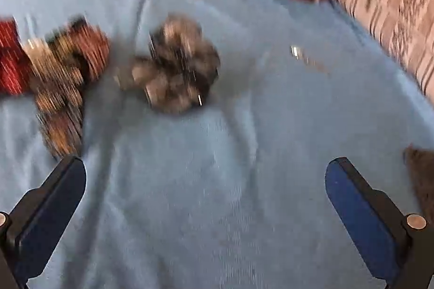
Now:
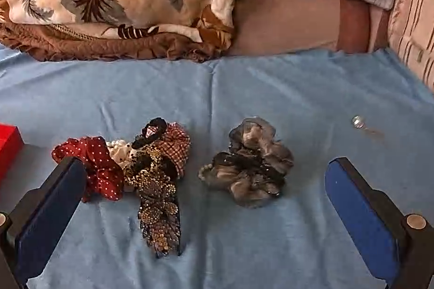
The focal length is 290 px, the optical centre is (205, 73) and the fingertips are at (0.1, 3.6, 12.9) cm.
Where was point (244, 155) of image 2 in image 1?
[165, 56]
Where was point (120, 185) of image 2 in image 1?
[25, 77]
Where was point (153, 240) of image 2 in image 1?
[52, 138]
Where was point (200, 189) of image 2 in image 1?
[114, 93]
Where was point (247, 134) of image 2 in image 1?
[168, 31]
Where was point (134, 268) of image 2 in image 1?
[27, 174]
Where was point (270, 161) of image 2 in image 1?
[194, 63]
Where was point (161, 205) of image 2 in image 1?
[62, 92]
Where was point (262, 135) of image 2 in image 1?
[184, 31]
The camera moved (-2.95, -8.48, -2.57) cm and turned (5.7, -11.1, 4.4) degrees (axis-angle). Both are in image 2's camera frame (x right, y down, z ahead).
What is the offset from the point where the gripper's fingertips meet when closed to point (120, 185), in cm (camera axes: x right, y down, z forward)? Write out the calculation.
Match in image 1: (25, 77)
Lens distortion: too large to triangulate
Estimated depth ≈ 29.5 cm
Right of the camera ≈ -9.4 cm
Down from the camera ≈ 12.4 cm
From the fingertips = (right, down, depth) − fingertips = (-9.4, 12.4, 29.5) − (0.1, 3.6, 12.9) = (-9.5, 8.8, 16.6) cm
If I closed now, would that point be between the fingertips? no
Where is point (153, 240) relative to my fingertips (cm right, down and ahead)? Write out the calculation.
Match in image 1: (52, 138)
Lens distortion: too large to triangulate
Estimated depth ≈ 26.0 cm
Right of the camera ≈ -5.4 cm
Down from the camera ≈ 17.2 cm
From the fingertips = (right, down, depth) − fingertips = (-5.4, 17.2, 26.0) − (0.1, 3.6, 12.9) = (-5.5, 13.6, 13.1) cm
If I closed now, would that point be between the fingertips? no
